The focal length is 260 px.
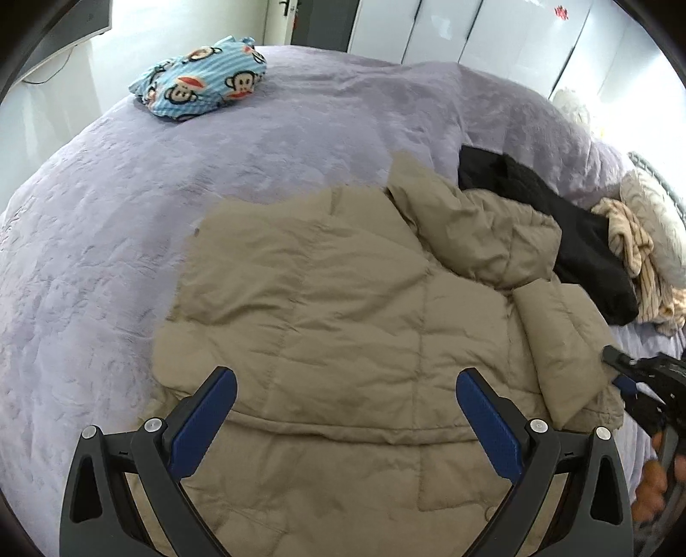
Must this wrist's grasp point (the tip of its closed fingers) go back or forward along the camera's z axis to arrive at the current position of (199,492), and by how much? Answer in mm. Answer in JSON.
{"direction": "back", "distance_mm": 25}

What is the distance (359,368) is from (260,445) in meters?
0.081

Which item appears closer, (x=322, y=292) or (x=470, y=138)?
(x=322, y=292)

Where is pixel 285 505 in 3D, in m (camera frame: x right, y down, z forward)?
(-0.035, 0.128, 0.116)

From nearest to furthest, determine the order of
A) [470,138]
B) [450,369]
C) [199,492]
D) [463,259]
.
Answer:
[199,492] < [450,369] < [463,259] < [470,138]

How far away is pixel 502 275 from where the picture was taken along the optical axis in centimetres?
24.7

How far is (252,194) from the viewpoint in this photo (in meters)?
0.266

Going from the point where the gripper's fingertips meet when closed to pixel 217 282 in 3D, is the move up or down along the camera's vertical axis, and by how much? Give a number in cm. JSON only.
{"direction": "up", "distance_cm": 4.1}

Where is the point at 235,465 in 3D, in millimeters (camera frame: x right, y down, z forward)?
(-66, 105, 124)

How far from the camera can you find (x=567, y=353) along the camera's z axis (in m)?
0.189

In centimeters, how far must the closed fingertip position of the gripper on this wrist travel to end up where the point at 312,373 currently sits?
3.7

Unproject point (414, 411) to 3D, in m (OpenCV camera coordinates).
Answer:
(0.047, 0.081, 0.161)

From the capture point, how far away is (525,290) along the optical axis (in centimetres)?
24.4

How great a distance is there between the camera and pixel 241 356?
0.158 m

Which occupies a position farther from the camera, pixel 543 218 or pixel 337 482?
pixel 543 218

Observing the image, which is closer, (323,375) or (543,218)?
(323,375)

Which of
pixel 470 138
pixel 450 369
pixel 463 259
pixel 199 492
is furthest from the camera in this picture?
pixel 470 138

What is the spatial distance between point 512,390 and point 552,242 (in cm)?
19.2

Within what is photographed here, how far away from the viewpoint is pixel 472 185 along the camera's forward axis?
0.357m

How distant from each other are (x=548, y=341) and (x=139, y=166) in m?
0.552

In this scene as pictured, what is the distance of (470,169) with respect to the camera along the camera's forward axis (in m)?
0.394

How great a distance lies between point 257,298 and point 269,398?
6.7cm

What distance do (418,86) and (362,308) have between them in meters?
0.600

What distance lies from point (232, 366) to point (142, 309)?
103 mm

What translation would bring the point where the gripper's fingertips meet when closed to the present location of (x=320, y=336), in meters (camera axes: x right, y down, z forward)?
(-0.015, -0.005, 0.039)

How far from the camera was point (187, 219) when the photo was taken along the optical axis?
0.226 m

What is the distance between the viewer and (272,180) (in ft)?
0.940
